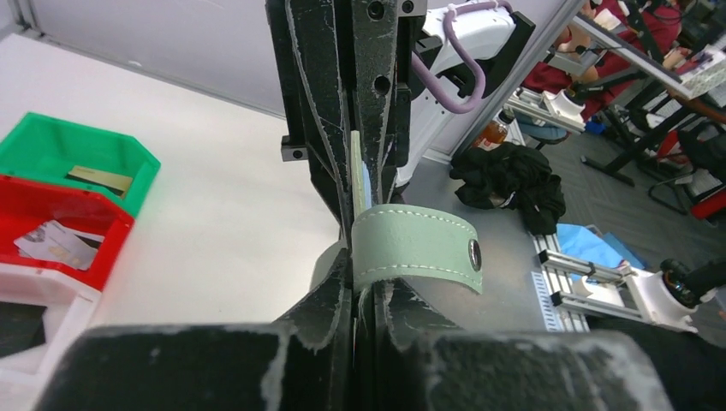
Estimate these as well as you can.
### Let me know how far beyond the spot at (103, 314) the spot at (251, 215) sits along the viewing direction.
approximately 7.1 inches

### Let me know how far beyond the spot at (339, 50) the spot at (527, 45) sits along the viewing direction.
approximately 24.4 inches

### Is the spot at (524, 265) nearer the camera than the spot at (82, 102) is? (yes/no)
no

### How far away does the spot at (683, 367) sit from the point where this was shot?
approximately 30.4 inches

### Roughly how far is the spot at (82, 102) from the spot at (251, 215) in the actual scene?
approximately 15.1 inches

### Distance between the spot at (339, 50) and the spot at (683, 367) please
approximately 39.0 inches

